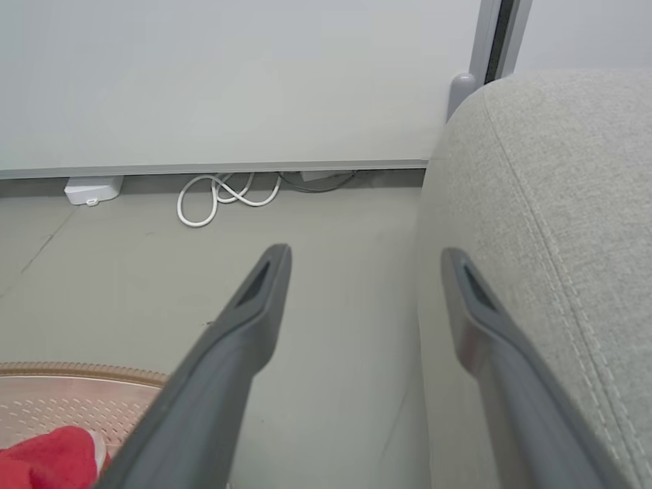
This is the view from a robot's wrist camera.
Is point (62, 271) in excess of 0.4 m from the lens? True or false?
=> True.
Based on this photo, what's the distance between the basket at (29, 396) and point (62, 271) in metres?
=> 0.331
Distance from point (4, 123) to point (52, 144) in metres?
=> 0.077
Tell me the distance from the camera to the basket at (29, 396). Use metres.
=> 0.385
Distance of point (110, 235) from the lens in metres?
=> 0.718
